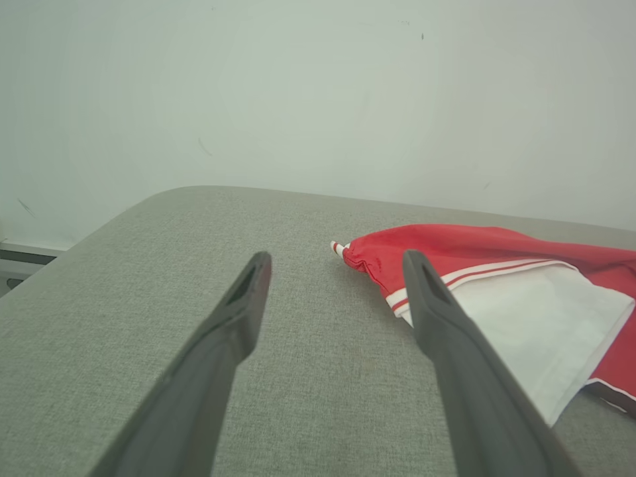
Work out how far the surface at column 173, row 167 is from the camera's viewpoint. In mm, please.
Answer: 693 mm
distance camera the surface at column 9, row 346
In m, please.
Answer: 0.236 m
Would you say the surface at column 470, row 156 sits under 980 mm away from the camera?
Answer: yes
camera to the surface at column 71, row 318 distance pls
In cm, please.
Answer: 25.9 cm
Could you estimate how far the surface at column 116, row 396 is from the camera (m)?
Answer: 0.205 m
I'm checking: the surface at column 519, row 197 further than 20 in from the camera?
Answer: yes
